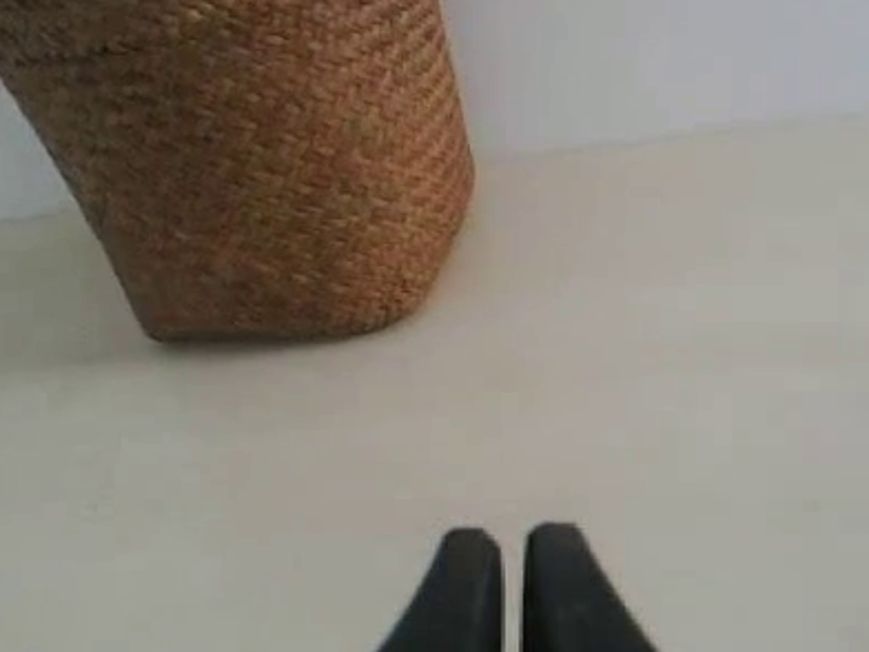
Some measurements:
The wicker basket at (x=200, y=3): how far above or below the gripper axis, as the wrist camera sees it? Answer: up by 33mm
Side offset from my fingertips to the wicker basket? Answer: left by 122mm
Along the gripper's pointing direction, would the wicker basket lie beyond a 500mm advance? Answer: nope
